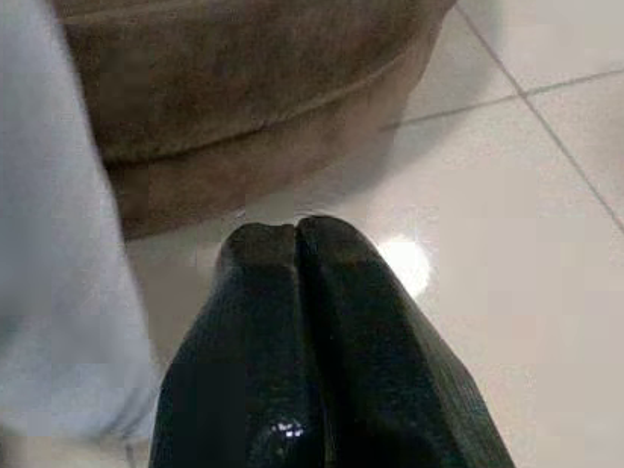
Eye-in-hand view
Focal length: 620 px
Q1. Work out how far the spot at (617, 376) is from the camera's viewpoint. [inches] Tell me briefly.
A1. Along the camera's viewing axis, the spot at (617, 376) is 25.2 inches out.

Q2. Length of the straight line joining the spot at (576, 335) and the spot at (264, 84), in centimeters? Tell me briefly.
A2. Going straight from the spot at (576, 335) to the spot at (264, 84) covers 42.5 centimeters.

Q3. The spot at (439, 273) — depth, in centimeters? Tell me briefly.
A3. From where the picture was taken, the spot at (439, 273) is about 67.8 centimeters away.

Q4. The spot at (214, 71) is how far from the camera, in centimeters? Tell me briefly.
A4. The estimated depth of the spot at (214, 71) from the camera is 40.0 centimeters.

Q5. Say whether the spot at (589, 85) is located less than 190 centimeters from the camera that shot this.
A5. Yes

